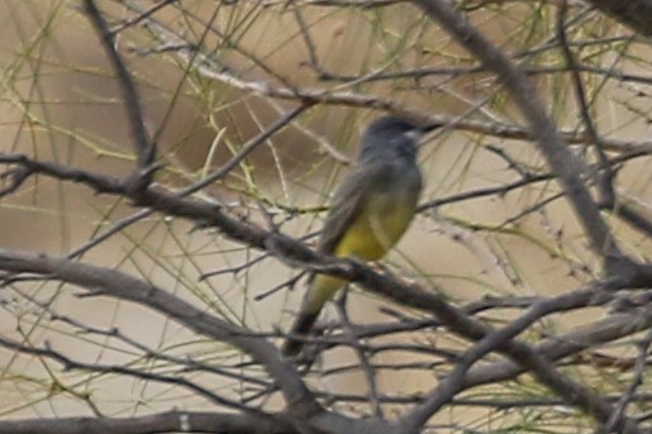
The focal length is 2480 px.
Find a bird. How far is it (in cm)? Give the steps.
Pixel: (365, 211)
Opposite edges: (289, 356), (413, 123)
Span in the image = √((413 - 289)² + (356 - 123)²) = 264 px
Real span ≈ 20.5 cm
Depth = focal length × real span / span in the image = 2480 × 20.5 / 264 = 192.6 cm
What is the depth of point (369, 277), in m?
1.47
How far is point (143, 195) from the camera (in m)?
1.34
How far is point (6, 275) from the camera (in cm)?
146.0
